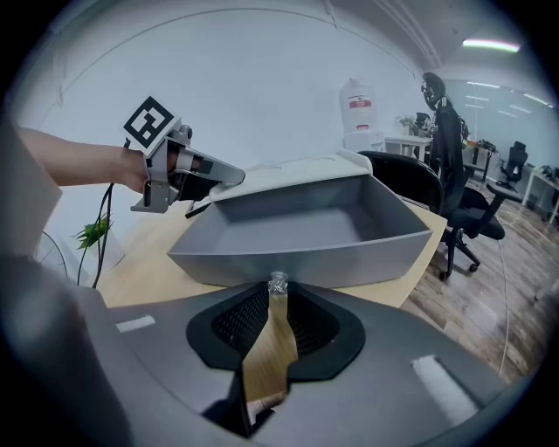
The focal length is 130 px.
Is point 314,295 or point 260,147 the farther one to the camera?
point 260,147

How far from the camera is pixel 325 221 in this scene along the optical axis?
0.185 m

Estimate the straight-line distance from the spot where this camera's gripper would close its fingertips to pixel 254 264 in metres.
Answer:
0.022

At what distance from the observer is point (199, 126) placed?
2.115 feet

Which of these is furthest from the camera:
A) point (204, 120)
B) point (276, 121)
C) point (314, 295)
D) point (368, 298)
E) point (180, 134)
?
point (276, 121)

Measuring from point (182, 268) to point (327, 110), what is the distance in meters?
1.395

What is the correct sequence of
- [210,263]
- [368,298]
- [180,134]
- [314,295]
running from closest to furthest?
[314,295], [368,298], [210,263], [180,134]

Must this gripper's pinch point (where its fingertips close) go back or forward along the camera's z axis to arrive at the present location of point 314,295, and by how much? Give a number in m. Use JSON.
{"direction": "back", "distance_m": 0.032}

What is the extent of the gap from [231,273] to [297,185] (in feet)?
0.458

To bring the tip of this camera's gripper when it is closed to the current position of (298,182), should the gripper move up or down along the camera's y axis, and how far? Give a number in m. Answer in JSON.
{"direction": "up", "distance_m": 0.103}

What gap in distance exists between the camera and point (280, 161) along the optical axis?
0.973 m

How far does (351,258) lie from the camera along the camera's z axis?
0.101 metres

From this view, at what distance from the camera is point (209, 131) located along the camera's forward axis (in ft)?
2.246

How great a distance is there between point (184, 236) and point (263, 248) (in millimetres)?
107

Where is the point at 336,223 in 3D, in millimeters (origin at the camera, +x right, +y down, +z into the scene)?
(78, 4, 176)

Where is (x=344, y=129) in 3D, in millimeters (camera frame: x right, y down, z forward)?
(615, -876, 1054)

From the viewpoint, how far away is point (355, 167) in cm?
16.3

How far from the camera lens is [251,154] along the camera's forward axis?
2.826 ft

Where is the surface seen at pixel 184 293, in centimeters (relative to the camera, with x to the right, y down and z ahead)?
(-13.1, 10.0, 14.2)

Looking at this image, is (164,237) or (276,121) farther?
(276,121)

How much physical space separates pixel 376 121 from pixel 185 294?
154.6 cm

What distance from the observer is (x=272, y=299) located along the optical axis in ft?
0.423

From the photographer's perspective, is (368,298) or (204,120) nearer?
(368,298)

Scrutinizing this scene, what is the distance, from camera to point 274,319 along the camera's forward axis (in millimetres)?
106

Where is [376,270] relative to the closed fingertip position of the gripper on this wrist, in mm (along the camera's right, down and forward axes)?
(100, -4, 1)

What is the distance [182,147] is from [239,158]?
2.610 feet

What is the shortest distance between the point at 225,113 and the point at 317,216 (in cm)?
93.0
